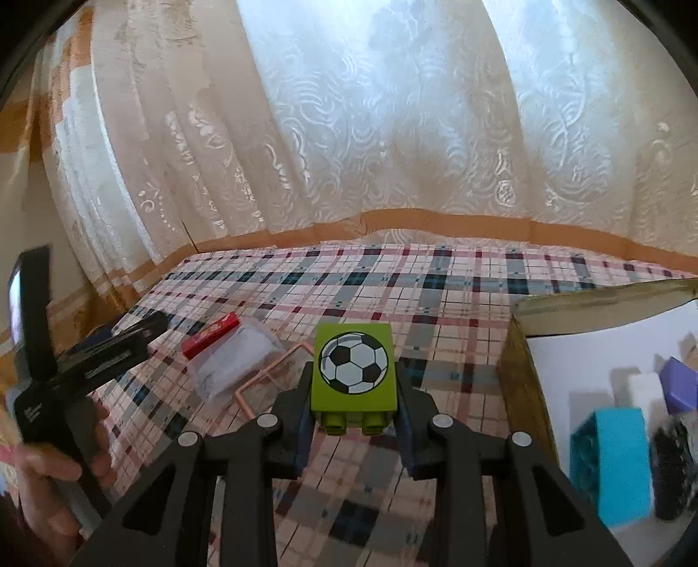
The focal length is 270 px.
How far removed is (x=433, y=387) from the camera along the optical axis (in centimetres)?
16.8

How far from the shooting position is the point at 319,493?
12.4 centimetres

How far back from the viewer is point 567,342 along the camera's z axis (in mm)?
147

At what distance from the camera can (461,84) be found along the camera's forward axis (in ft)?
0.577

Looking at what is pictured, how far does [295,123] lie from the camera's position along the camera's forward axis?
257 mm

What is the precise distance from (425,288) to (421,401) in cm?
17.5

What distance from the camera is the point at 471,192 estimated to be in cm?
25.9

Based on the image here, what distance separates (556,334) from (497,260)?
0.417 feet

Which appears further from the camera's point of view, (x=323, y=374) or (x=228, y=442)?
(x=323, y=374)

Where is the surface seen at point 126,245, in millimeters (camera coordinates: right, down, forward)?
(-594, -144, 509)

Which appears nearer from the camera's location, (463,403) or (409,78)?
(463,403)

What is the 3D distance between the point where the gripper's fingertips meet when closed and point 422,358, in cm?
7.8

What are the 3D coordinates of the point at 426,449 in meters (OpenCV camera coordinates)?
(0.022, 0.044, 0.068)

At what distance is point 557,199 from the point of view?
0.217 meters

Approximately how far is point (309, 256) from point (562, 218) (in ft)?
1.089

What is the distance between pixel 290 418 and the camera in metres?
0.080

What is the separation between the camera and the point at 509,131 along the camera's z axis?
7.57 inches

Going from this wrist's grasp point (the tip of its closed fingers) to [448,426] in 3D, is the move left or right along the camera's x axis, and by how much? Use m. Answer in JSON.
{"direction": "right", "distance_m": 0.029}

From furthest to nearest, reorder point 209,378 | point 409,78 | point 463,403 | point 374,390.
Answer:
point 409,78 > point 209,378 > point 463,403 > point 374,390

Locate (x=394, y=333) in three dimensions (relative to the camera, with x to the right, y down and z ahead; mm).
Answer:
(34, 27, 216)

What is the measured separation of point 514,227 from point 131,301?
113.5cm

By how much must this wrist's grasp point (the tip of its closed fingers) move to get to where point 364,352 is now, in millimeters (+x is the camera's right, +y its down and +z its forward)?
(4, -16, -27)

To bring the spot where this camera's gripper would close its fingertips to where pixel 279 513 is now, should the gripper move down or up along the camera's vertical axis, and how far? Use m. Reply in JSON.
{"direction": "down", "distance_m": 0.088}

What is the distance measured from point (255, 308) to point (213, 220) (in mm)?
253

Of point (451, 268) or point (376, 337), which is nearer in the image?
point (376, 337)

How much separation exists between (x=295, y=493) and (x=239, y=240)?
417 millimetres

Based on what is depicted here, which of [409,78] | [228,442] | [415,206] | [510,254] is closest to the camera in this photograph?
[228,442]
